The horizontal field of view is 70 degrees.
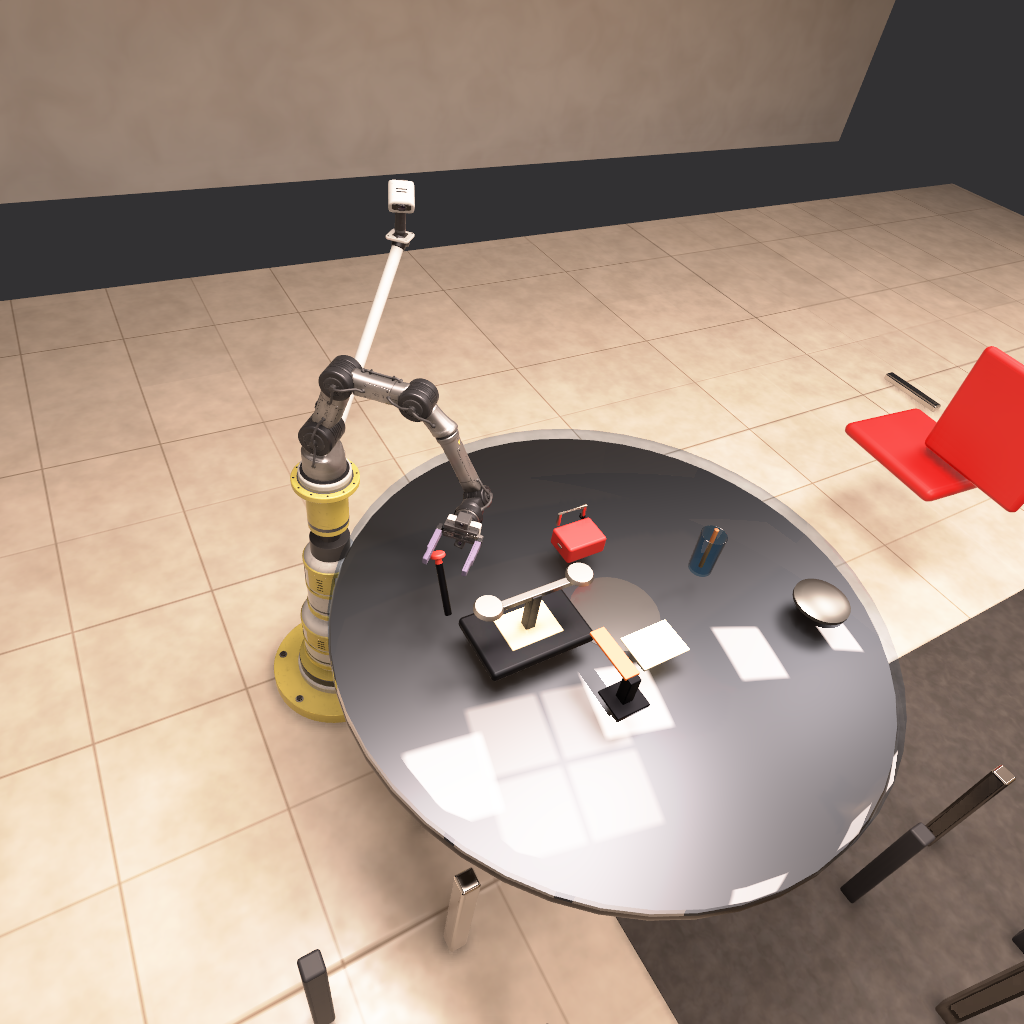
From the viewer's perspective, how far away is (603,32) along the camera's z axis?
5818mm

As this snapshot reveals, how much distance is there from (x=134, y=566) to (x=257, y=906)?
1343 millimetres

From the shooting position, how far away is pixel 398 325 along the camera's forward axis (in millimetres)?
4137

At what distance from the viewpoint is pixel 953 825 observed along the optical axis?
86.22 inches

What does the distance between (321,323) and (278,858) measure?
2.869 meters

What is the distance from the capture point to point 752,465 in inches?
141.88

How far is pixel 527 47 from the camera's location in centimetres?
559.7

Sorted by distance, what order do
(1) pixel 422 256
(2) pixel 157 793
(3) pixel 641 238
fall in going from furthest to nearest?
(3) pixel 641 238 → (1) pixel 422 256 → (2) pixel 157 793

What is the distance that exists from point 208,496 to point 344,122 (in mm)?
3578

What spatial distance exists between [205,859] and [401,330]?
9.441 feet

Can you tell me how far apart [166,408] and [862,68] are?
767.4cm

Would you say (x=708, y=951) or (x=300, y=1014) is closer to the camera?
(x=300, y=1014)

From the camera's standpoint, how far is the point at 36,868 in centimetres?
195.4

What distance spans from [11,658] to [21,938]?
2.944ft

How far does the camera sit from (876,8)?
7.010m

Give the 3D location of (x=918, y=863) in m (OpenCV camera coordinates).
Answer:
(1.249, 1.080, 2.252)

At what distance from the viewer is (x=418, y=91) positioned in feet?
17.752

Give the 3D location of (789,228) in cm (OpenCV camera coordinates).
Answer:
(224.2, -229.1, 592.5)

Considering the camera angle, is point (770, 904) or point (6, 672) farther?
point (6, 672)

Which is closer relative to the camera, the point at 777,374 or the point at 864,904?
the point at 864,904

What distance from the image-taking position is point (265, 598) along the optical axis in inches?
105.32

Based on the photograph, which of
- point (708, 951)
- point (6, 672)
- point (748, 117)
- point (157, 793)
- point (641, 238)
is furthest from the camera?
point (748, 117)

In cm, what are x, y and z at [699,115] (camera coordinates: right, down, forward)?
(174.0, -368.0, 680.5)
